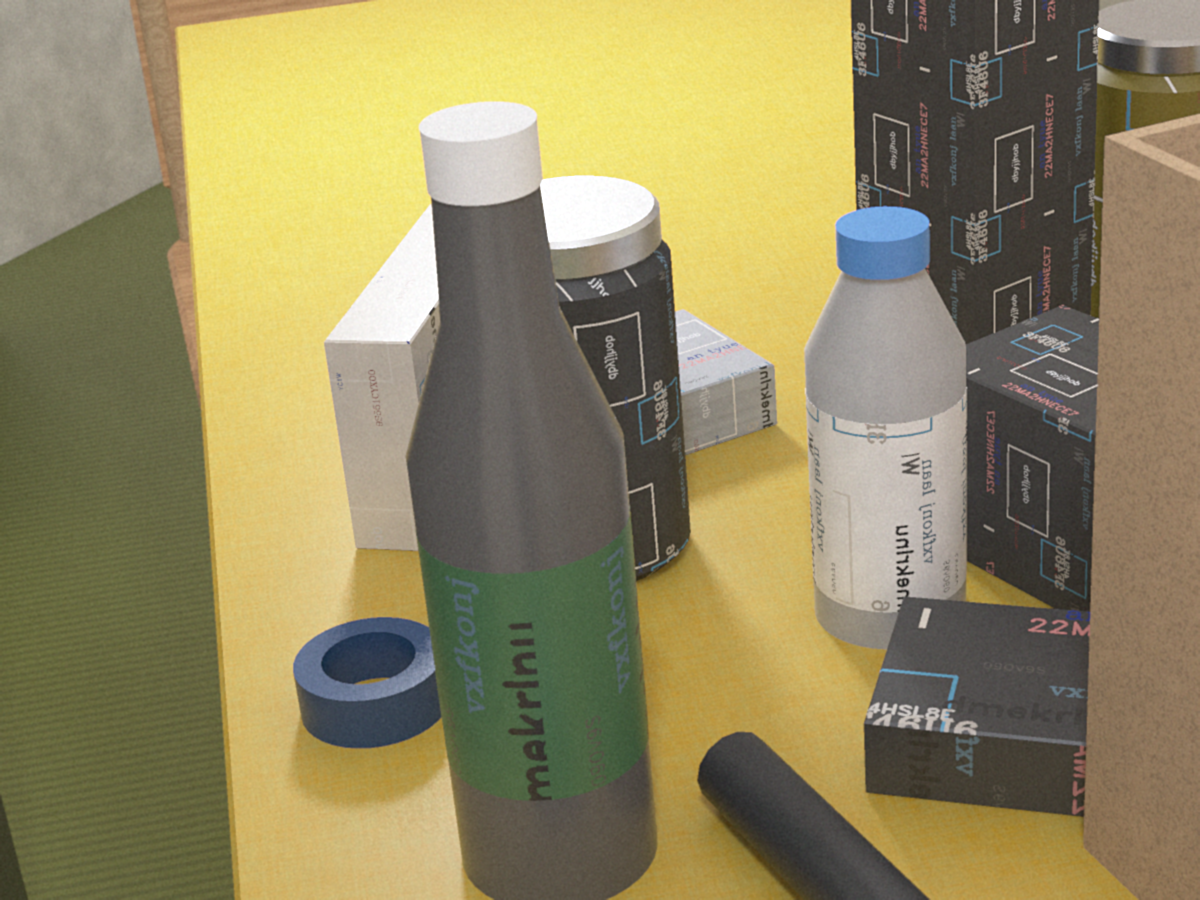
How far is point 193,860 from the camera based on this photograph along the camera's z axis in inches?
79.01

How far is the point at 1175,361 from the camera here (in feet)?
1.701

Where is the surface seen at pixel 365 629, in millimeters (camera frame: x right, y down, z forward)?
(-81, 62, 728)

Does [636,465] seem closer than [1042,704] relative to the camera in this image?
No

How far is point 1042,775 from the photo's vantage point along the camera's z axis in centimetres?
63.2

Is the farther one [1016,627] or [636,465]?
[636,465]

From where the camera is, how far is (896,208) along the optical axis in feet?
2.269

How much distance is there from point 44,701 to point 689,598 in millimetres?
1648

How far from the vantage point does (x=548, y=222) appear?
72.7 centimetres

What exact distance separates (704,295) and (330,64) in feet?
1.577

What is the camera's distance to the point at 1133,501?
1.810 ft

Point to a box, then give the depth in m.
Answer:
(982, 707), 0.643 m

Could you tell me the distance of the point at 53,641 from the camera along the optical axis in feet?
7.810

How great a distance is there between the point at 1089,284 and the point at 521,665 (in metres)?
0.404

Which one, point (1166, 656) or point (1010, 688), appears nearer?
point (1166, 656)

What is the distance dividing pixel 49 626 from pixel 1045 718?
6.347 feet

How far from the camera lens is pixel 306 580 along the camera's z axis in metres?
0.798

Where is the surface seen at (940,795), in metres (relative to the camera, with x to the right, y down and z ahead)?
(0.104, 0.106, 0.646)
